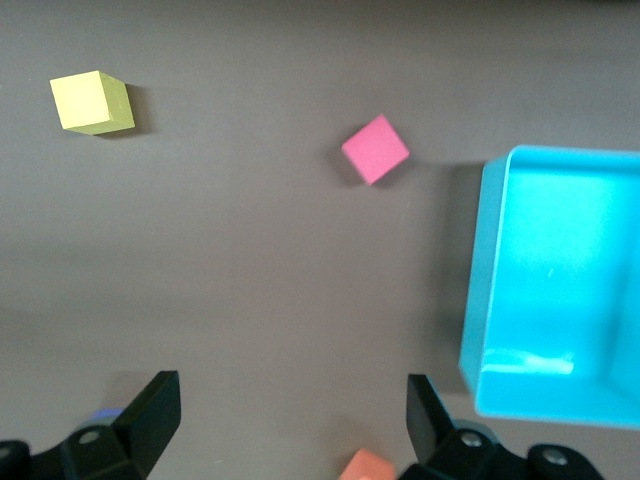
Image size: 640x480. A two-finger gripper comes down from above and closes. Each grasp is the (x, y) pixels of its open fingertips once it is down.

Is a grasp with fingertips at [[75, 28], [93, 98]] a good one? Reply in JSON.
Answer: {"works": false, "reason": "finger_hits_object"}

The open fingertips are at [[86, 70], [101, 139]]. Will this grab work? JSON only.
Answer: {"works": true}

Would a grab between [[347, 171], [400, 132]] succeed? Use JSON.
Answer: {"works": true}

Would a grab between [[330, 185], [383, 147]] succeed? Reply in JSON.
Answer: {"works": false, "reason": "finger_hits_object"}

